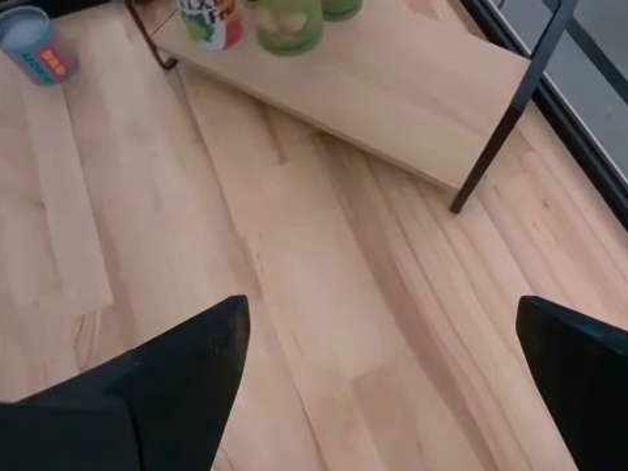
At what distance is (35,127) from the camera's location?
0.532 meters

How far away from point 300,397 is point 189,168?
0.916ft

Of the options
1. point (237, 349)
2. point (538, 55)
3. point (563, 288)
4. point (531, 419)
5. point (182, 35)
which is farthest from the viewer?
point (182, 35)

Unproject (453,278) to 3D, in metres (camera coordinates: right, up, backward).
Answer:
(0.145, -0.044, -0.432)

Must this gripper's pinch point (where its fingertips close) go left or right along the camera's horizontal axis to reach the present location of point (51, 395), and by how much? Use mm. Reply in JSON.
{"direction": "left", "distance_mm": 57}

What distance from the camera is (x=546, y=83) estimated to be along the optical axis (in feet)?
1.626

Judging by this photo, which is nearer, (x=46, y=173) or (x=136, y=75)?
(x=46, y=173)

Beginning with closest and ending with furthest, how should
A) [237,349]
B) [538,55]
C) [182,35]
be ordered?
1. [237,349]
2. [538,55]
3. [182,35]

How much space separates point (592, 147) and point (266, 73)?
38.0cm

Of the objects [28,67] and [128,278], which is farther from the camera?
[28,67]

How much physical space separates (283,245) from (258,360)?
119mm

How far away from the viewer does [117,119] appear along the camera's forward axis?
1.735 feet

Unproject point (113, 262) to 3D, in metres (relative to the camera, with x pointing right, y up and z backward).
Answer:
(-0.208, -0.028, -0.462)

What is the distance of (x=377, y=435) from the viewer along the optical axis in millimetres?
383

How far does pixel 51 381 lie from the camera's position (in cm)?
42.2

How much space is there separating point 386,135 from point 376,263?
0.446 ft

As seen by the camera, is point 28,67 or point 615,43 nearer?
point 28,67

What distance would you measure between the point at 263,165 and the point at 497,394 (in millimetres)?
342

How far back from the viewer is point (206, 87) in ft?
1.769

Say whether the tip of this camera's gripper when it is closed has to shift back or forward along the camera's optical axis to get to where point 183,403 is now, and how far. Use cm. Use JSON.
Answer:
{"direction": "back", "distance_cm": 3.3}

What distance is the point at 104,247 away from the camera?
0.468 m

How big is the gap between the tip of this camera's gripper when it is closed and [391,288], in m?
0.332

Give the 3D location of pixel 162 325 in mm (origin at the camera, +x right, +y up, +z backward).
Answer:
(-148, -89, -434)

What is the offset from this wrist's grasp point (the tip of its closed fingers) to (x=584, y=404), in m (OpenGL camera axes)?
(0.033, -0.014, 0.029)

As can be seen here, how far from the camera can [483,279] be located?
43.0cm

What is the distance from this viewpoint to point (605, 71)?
5.116 ft

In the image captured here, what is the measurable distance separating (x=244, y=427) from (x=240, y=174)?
0.863 feet
